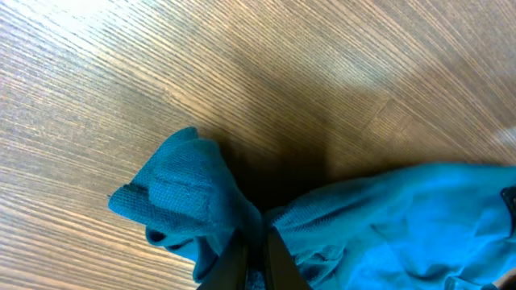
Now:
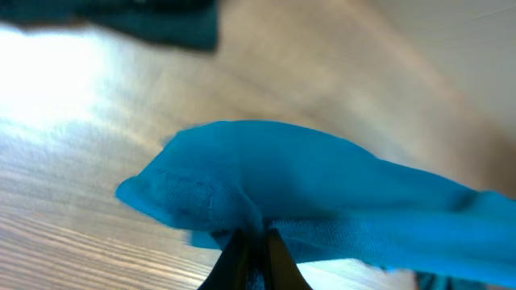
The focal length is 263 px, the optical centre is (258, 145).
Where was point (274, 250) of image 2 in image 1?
on the gripper
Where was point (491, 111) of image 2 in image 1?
out of view
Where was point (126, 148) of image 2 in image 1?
[161, 110]
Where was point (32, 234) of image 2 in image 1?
[29, 215]
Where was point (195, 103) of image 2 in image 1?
[287, 42]
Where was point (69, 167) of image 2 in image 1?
[70, 131]
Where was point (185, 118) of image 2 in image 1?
[265, 69]
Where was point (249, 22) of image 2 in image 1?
out of view
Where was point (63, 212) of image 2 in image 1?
[68, 192]
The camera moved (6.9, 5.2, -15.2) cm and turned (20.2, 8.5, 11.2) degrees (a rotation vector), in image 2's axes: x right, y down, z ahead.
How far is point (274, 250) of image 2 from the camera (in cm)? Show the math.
Same point in image 1: it moves with the camera, so can't triangulate
Depth ≈ 7.2 cm
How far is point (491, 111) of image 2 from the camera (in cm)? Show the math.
Same point in image 1: out of view, so can't triangulate
Depth ≈ 60.4 cm
